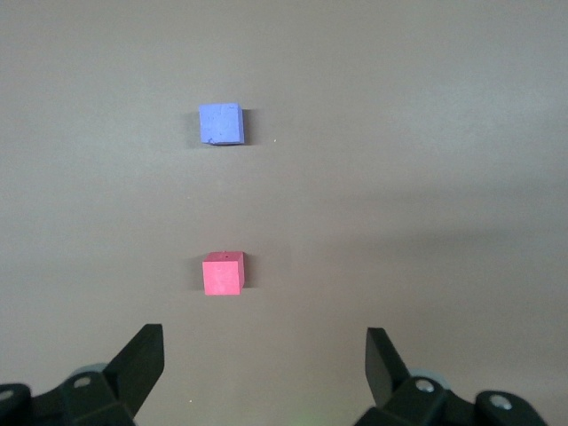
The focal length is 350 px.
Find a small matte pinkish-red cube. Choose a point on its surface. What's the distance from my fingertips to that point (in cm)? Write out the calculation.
Where the fingertips would meet: pixel (265, 346), depth ≈ 16.4 cm
Small matte pinkish-red cube: pixel (223, 272), depth ≈ 57.5 cm
Forward = object depth - fingertip depth = 57.5 - 16.4 = 41.1 cm
Right of the fingertips ≈ -9.6 cm
Down from the fingertips ≈ 3.1 cm
Straight-line distance = sqrt(forward^2 + right^2 + down^2) = sqrt(41.1^2 + (-9.6)^2 + 3.1^2) = 42.3 cm
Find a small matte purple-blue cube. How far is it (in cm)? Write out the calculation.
Position in the image: (221, 124)
Edges: (200, 125), (243, 123)
Size in the image = sqrt((243 - 200)^2 + (125 - 123)^2) = 43 px
Real size ≈ 6.7 cm
Distance = focal length * real size / size in the image = 350 * 6.7 / 43 = 54.5 cm
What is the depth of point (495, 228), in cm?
62.0
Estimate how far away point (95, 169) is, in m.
0.61
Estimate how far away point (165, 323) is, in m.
0.65
